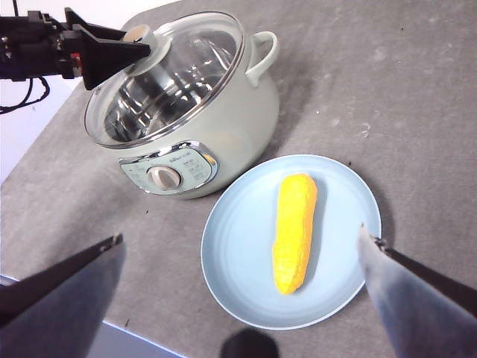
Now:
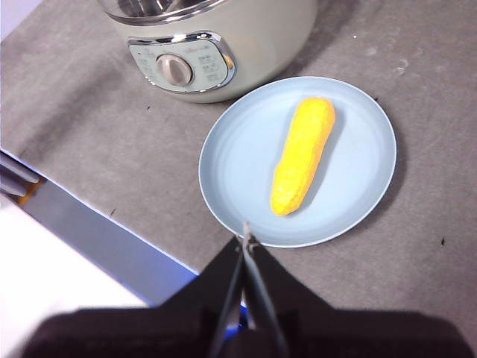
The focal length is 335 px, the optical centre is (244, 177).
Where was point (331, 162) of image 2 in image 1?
[323, 230]
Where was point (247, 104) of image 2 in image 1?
[236, 191]
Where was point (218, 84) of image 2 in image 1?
[205, 180]
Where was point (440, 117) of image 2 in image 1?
[411, 168]
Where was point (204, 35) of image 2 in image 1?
[184, 144]
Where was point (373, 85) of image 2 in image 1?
[343, 151]
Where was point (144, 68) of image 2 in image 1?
[138, 181]
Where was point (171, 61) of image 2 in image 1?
[160, 171]
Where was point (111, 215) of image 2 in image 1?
[126, 326]
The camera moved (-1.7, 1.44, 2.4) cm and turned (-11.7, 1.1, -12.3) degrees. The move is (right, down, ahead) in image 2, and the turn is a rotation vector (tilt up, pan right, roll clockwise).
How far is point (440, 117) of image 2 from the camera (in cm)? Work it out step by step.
Same point in image 1: (411, 168)
Lens distortion: small
Without the rotation = (411, 168) rotated by (11.7, -1.1, 12.3) degrees = (411, 135)
Shift in x = 411 - 440 = -29 px
Pixels from centre = 411 - 244 = 167 px
Depth = (focal length × move right - pixels from centre × move ahead) / shift = (335 × (-1.7) - 167 × 2.4) / (-29) = (-569.5 - 400.8) / (-29) = -970.3 / (-29) = 33.5 cm
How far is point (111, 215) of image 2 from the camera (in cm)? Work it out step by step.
Same point in image 1: (126, 326)
Lens distortion: small
Without the rotation = (126, 326) rotated by (11.7, -1.1, 12.3) degrees = (105, 224)
Shift in y = 224 - 215 = 9 px, too small to triangulate
Estimated depth ≈ 40.3 cm
